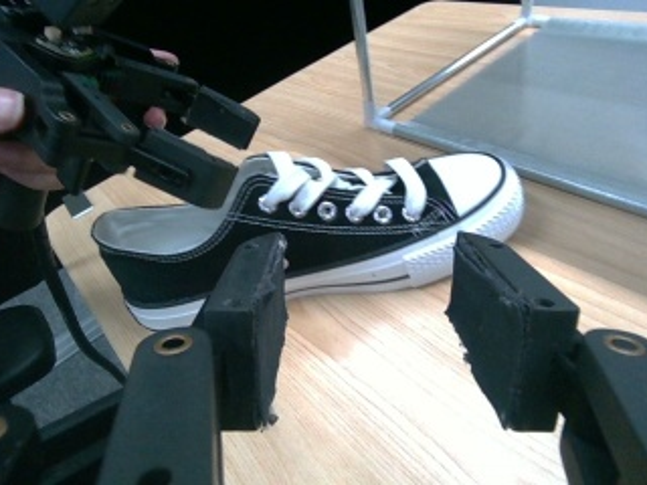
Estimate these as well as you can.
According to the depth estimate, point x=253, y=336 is 72 millimetres from the camera.
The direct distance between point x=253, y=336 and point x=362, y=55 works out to 341 millimetres.
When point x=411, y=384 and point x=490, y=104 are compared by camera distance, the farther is point x=490, y=104.
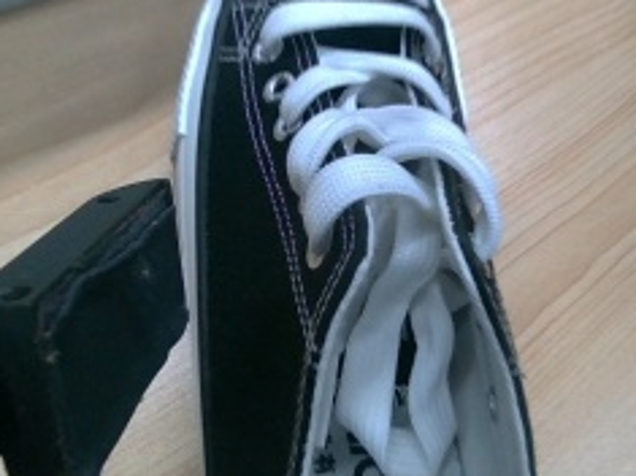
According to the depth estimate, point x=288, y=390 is 116 millimetres from the camera.
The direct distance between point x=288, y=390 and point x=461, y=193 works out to 53 millimetres.
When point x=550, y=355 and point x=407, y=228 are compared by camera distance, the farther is point x=550, y=355.
